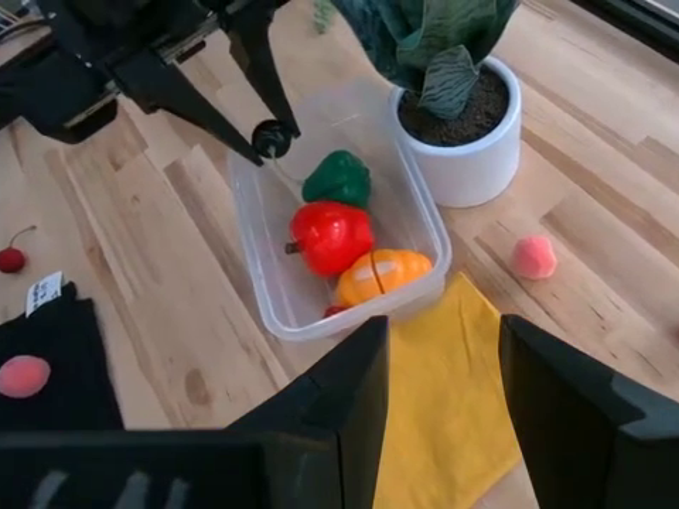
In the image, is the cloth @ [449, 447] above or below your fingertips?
below
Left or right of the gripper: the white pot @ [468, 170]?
right
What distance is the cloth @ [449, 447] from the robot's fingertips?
approximately 216 millimetres
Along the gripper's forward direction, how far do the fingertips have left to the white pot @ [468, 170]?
approximately 229 millimetres
